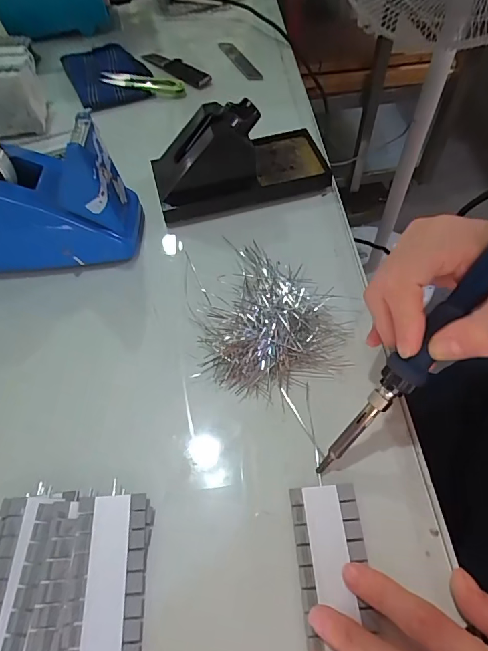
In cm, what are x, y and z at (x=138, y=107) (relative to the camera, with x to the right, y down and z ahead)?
(-12.2, -25.2, 48.6)

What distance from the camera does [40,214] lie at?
0.326 m

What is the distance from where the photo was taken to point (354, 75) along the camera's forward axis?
1120 mm

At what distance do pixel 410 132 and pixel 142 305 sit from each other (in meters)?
0.844

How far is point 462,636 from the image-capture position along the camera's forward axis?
0.645 ft

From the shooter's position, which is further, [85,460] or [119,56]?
[119,56]

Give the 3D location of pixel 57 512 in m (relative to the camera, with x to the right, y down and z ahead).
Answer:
(-0.110, 0.110, 0.248)

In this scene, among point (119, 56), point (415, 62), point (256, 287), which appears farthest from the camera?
point (415, 62)

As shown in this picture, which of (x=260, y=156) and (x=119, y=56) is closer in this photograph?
(x=260, y=156)

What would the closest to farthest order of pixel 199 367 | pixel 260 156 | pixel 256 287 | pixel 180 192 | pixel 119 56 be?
pixel 199 367 → pixel 256 287 → pixel 180 192 → pixel 260 156 → pixel 119 56

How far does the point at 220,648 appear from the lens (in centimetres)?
22.2

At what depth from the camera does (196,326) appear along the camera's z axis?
322 mm

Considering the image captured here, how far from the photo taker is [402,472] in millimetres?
265

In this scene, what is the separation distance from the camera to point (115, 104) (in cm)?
48.9

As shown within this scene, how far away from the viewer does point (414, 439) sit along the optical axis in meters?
0.274

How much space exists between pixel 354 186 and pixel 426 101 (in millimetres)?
548

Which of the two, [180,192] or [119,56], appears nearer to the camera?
[180,192]

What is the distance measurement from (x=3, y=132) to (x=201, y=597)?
1.607ft

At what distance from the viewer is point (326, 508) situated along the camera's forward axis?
250 millimetres

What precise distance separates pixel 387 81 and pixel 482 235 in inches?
45.18

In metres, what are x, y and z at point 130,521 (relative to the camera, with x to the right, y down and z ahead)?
(-0.067, 0.115, 0.248)

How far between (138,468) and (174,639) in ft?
0.309

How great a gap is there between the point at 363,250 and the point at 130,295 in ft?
3.605
